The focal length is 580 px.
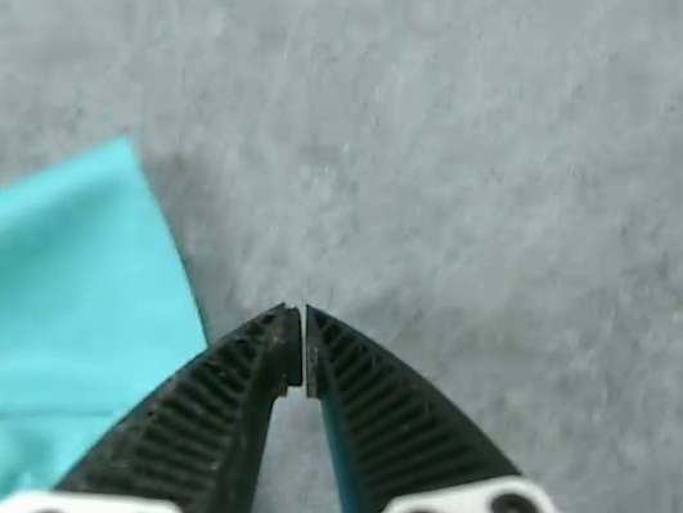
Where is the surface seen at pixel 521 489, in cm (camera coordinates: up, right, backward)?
(-3.1, 2.4, -8.0)

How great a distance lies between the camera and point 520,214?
0.596 ft

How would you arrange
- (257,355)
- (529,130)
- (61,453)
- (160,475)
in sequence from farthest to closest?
(529,130) > (61,453) > (257,355) > (160,475)

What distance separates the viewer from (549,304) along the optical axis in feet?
0.600

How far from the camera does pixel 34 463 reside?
0.510 feet

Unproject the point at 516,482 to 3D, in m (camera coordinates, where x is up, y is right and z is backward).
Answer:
(-0.031, 0.024, -0.081)

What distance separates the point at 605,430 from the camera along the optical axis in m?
0.186

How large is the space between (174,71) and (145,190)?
0.036 metres

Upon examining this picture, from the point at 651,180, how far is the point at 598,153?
19 millimetres

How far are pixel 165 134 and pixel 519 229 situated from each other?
110 millimetres

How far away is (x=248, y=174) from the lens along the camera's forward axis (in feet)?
0.557

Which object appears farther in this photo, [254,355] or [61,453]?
[61,453]

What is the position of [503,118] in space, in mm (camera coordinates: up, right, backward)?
(43, 50, -181)

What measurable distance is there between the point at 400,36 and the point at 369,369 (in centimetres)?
11.1

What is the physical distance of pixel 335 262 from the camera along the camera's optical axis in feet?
0.567

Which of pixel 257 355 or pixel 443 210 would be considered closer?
pixel 257 355

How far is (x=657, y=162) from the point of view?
7.40 inches

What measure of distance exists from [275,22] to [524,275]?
0.352 ft

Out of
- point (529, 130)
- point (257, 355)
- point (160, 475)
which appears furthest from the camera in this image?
point (529, 130)

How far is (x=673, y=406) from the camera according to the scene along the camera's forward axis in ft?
0.621

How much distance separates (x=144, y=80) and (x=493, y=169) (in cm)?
10.7

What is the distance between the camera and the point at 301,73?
0.566 feet

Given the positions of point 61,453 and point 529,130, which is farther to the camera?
point 529,130
